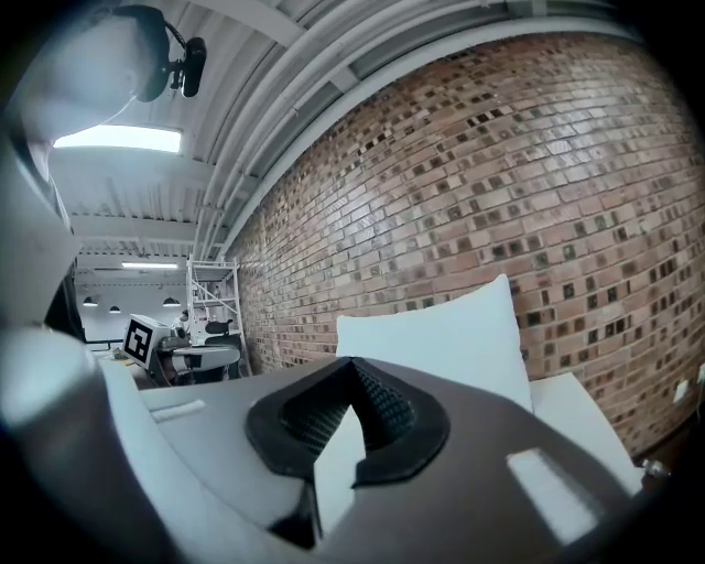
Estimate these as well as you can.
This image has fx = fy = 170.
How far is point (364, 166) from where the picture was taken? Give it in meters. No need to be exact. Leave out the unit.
0.78

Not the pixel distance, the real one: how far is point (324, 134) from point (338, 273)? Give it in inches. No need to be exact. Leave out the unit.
41

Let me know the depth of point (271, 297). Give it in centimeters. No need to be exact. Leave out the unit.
136

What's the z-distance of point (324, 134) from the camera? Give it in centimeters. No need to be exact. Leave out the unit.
98

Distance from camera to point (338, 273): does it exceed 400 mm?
yes

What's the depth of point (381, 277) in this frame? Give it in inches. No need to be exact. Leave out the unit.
29

